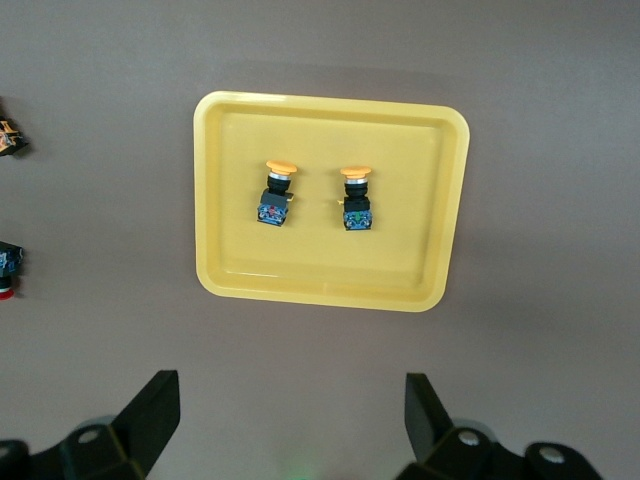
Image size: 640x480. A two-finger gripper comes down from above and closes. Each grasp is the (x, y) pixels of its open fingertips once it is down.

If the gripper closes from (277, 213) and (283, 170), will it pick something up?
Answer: No

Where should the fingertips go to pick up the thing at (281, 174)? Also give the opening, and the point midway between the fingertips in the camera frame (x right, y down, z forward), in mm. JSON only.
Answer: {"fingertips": [[258, 187], [301, 198]], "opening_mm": 58, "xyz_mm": [-56, -64, 509]}

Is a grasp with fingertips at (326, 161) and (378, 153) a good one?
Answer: No

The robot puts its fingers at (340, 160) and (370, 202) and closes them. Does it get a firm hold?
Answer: No

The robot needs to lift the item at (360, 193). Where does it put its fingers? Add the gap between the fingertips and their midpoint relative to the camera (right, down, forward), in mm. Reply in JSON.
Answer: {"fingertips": [[334, 198], [376, 196]], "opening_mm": 55, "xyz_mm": [43, -57, 506]}

